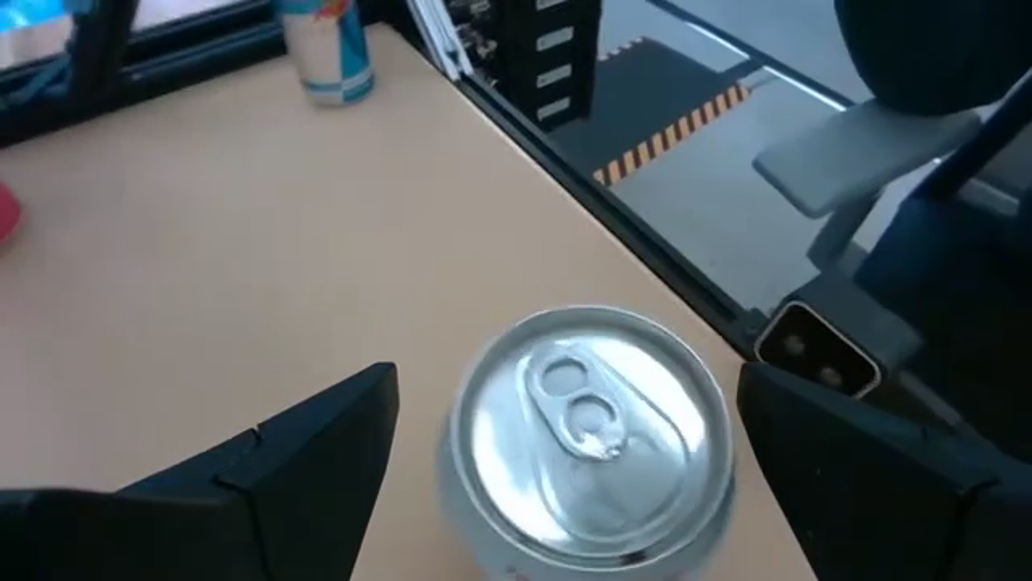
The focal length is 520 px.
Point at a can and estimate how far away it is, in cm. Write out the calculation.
Position in the image: (324, 33)
Endpoints: (291, 57), (365, 39)
Size in pixels = sqrt((365 - 291)^2 + (57 - 39)^2) = 76 px
Actual size ≈ 5.2 cm
Distance = focal length * actual size / size in pixels = 520 * 5.2 / 76 = 35.6 cm
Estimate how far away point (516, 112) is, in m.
0.376
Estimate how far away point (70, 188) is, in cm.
33.5
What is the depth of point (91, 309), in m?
0.279
